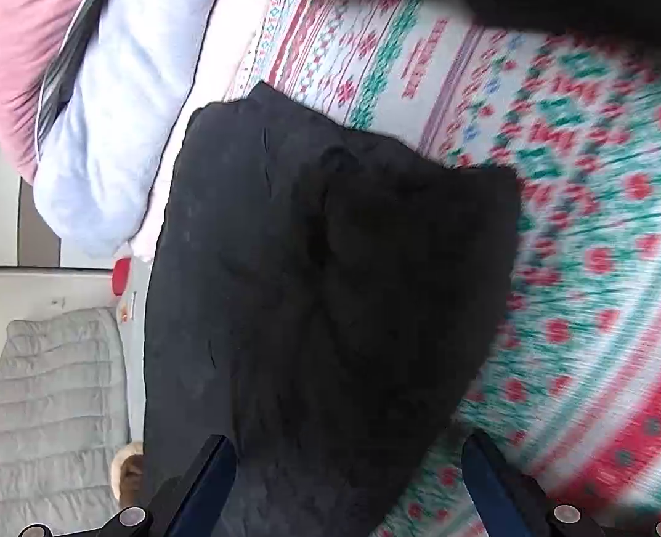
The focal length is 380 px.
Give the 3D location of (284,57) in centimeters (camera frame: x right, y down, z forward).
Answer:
(-3.3, -15.2, 23.9)

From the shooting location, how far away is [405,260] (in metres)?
0.117

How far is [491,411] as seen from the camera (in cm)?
9.4

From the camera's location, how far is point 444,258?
0.108m

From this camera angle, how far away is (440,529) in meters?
0.099

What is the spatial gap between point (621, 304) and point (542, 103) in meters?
0.057

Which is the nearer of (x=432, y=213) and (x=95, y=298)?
(x=432, y=213)

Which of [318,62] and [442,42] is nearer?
[442,42]

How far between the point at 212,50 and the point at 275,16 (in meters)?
0.077

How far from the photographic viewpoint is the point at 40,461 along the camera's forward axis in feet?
2.487

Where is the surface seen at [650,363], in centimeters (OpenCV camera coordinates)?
(7.1, 1.7, 5.9)

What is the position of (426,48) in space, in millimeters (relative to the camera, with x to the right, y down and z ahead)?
(35, -87, 125)

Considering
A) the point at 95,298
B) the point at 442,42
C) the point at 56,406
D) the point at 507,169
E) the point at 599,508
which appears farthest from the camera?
the point at 95,298

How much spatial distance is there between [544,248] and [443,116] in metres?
0.059

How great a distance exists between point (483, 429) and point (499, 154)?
8.0 centimetres

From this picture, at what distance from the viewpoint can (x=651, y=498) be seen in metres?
0.051

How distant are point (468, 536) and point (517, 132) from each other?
0.403ft

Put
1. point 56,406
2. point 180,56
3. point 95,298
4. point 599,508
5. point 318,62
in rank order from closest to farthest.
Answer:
point 599,508 < point 318,62 < point 180,56 < point 56,406 < point 95,298

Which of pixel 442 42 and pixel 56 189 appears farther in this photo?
pixel 56 189

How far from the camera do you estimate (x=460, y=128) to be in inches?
4.40

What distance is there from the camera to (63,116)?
371mm

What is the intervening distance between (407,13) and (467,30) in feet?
0.135

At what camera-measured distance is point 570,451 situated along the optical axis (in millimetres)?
72
